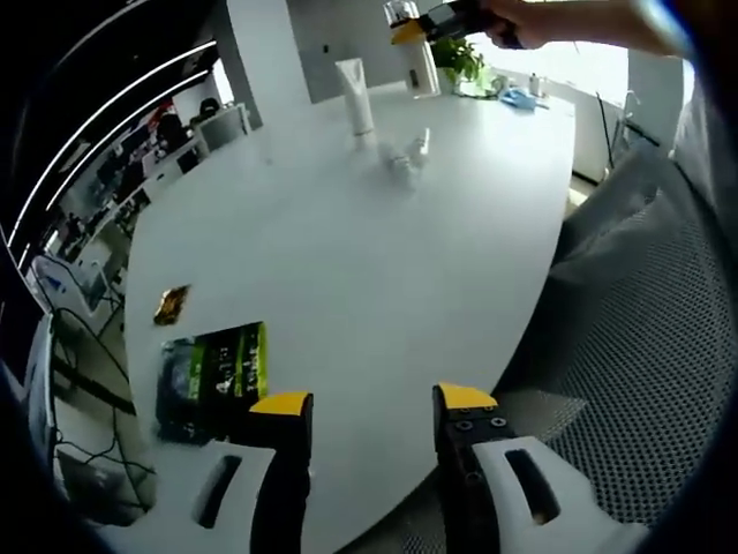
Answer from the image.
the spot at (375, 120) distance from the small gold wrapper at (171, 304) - 63.4 cm
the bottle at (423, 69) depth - 22.9 cm
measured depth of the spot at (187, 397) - 16.3 cm
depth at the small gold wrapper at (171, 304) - 25.0 cm
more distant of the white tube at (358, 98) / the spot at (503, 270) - the white tube at (358, 98)
